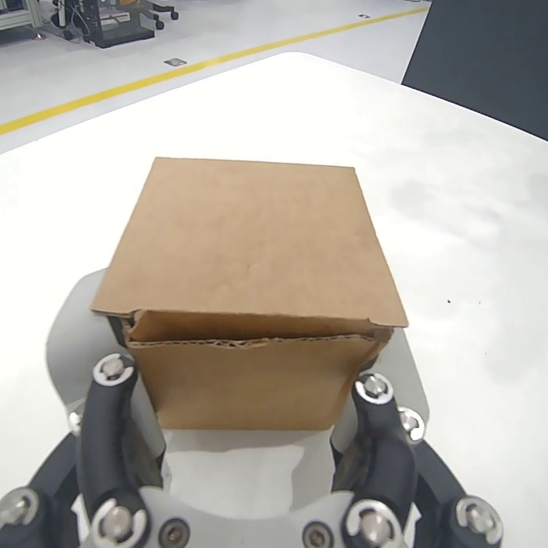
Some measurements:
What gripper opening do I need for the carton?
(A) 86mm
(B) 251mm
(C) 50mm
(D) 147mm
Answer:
A
